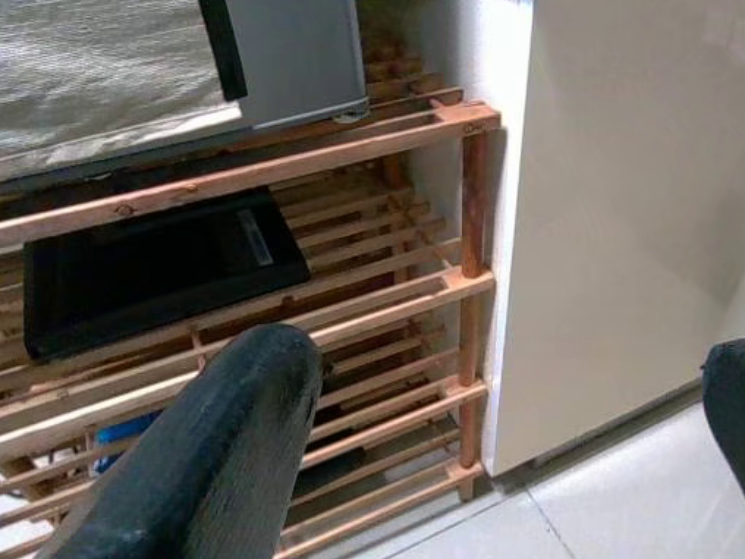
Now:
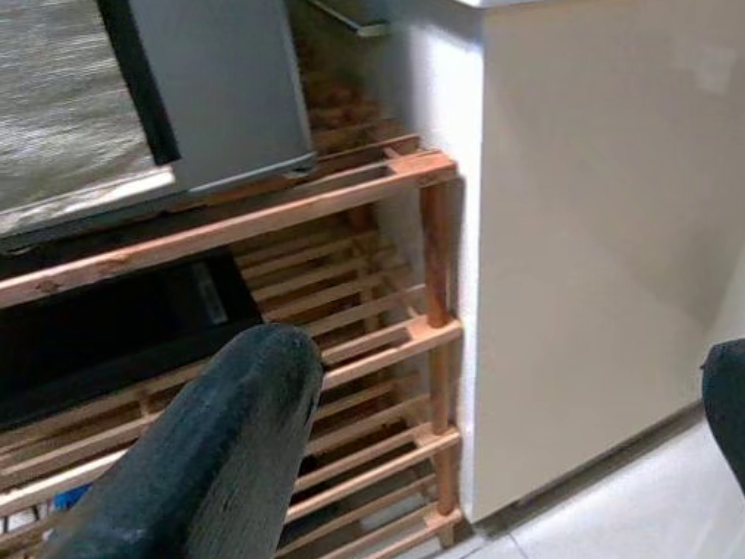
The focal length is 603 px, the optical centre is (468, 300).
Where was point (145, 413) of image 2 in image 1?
[197, 344]
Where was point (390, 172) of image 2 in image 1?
[438, 120]
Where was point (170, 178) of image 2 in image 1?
[238, 113]
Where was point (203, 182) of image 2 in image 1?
[266, 120]
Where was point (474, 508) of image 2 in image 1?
[494, 463]
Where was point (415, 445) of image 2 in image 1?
[442, 395]
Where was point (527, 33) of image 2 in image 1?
out of view
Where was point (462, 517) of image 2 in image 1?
[483, 470]
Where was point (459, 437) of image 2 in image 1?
[485, 390]
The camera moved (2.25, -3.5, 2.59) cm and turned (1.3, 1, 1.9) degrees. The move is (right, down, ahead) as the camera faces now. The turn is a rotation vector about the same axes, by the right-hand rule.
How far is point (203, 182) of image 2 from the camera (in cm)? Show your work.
Same point in image 1: (266, 120)
Lens distortion: small
Without the rotation = (266, 120) rotated by (-1.3, -1, -1.9) degrees = (250, 141)
Parallax in x = 250 − 203 = 47 px
Pixels from centre = 250 − 468 = -218 px
Depth = (focal length × move right − pixels from centre × move ahead) ÷ parallax = (603 × 2.25 − (-218) × 2.59) ÷ 47 = (1356.75 − (-564.62)) ÷ 47 = 1921.37 ÷ 47 = 40.9 cm
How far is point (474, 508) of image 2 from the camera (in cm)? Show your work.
Same point in image 1: (494, 463)
Lens distortion: small
Without the rotation = (494, 463) rotated by (-1.3, -1, -1.9) degrees = (489, 477)
Parallax in y = 477 − 508 = -31 px
Pixels from centre = 477 − 300 = 177 px
Depth = (focal length × move down − pixels from centre × move ahead) ÷ parallax = (603 × (-3.5) − 177 × 2.59) ÷ (-31) = (-2110.5 − 458.43) ÷ (-31) = -2568.93 ÷ (-31) = 82.9 cm
